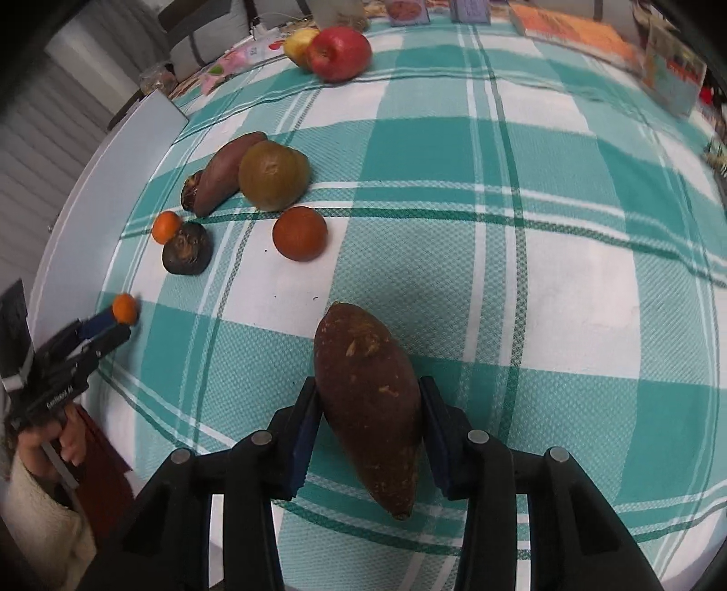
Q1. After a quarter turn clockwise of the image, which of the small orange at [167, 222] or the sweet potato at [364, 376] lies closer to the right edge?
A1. The small orange.

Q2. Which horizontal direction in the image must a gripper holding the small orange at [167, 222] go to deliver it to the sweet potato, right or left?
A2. Right.

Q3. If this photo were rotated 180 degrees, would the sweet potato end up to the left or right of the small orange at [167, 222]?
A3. Left.

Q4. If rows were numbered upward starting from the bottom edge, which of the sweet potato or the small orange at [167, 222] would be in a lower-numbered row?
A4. The sweet potato.

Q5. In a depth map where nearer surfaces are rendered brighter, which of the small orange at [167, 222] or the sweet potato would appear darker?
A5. The small orange.

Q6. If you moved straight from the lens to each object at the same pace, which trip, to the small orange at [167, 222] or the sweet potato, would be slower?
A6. The small orange.

